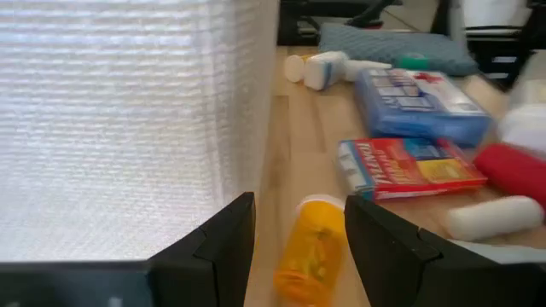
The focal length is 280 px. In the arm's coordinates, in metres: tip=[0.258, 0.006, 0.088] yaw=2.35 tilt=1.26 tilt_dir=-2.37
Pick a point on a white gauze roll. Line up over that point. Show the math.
White gauze roll: pixel (508, 214)
Where the gripper would land: below the image
Error right in the image ≈ 0.205 m
Error up in the image ≈ 0.090 m
Image right, in the arm's axes = (cos(yaw), sin(yaw)) = (cos(2.35), sin(2.35)) = (-0.703, 0.711)
Image up, in the arm's axes = (-sin(yaw), cos(yaw)) = (-0.711, -0.703)
Move = error right * image right + error up * image up = 0.205 * (-0.703, 0.711) + 0.090 * (-0.711, -0.703) = (-0.208, 0.082) m
New position = tip + move = (0.258, 0.006) + (-0.208, 0.082) = (0.050, 0.088) m
Length of the move = sqrt((-0.208)^2 + 0.082^2) = 0.224 m
Lined up to begin with (within 0.02 m)? 0.224 >= 0.02, so no
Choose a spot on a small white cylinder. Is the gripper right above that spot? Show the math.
Small white cylinder: pixel (325, 64)
Where the gripper would land: below the image
Error right in the image ≈ 0.080 m
Error up in the image ≈ 0.423 m
Image right, in the arm's axes = (cos(yaw), sin(yaw)) = (cos(2.35), sin(2.35)) = (-0.703, 0.711)
Image up, in the arm's axes = (-sin(yaw), cos(yaw)) = (-0.711, -0.703)
Move = error right * image right + error up * image up = 0.080 * (-0.703, 0.711) + 0.423 * (-0.711, -0.703) = (-0.357, -0.240) m
New position = tip + move = (0.258, 0.006) + (-0.357, -0.240) = (-0.099, -0.234) m
Length of the move = sqrt((-0.357)^2 + (-0.240)^2) = 0.430 m
Lined up (within 0.02 m)? 0.430 >= 0.02, so no
